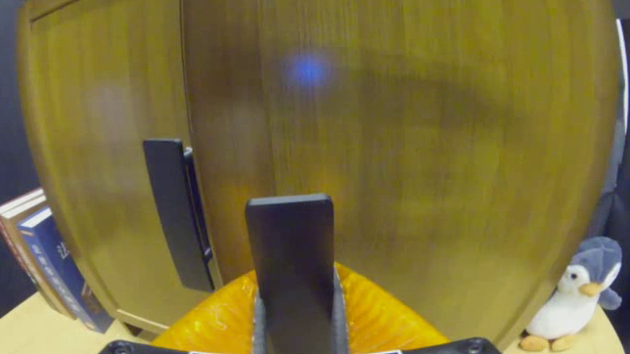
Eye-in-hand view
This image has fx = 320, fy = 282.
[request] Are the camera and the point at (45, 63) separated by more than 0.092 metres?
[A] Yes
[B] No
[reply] A
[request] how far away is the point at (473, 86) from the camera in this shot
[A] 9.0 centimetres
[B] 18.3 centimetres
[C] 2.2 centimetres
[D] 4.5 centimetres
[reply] B
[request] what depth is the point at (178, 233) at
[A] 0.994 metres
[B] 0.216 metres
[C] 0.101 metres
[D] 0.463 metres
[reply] B
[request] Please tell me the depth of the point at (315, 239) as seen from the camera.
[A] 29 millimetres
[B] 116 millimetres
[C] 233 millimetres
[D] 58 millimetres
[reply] B
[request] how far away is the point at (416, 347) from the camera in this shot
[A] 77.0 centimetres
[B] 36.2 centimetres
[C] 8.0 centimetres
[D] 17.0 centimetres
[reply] C
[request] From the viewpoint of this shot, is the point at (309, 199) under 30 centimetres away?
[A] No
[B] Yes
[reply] B
